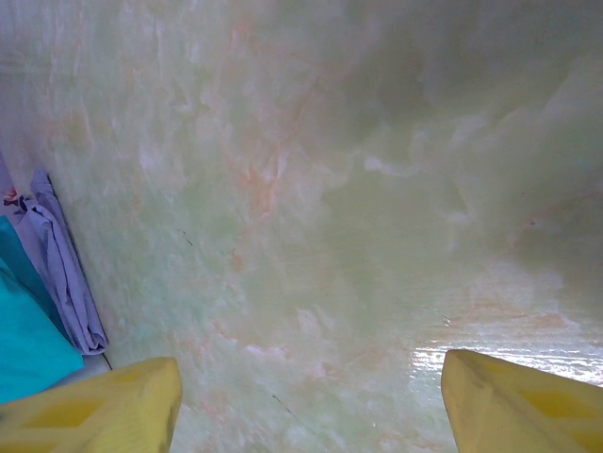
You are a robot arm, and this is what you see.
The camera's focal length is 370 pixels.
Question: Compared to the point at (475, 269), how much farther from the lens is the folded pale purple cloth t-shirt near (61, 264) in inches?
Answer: roughly 11.7 inches

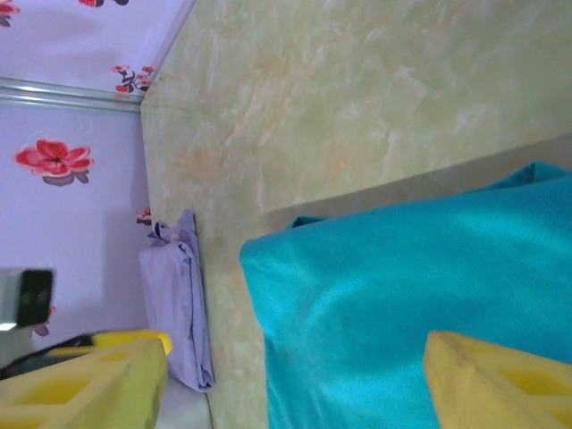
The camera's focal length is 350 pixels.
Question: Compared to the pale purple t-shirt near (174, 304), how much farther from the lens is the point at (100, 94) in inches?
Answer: roughly 8.1 inches

